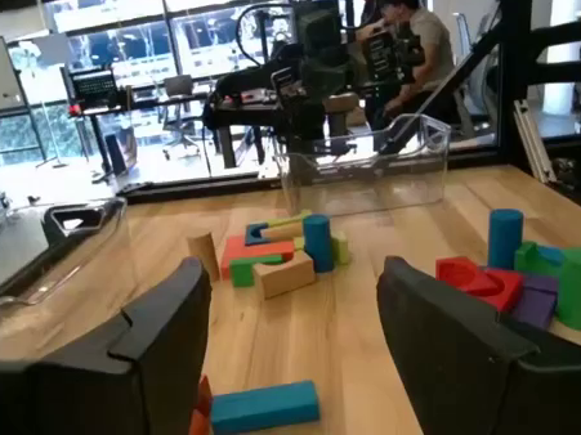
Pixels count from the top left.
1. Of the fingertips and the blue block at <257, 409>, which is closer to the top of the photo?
The fingertips
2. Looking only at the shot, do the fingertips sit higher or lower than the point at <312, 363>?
Higher
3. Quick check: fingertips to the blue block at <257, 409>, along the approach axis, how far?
About 0.117 m
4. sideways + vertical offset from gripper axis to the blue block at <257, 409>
0.009 m to the left, 0.165 m down
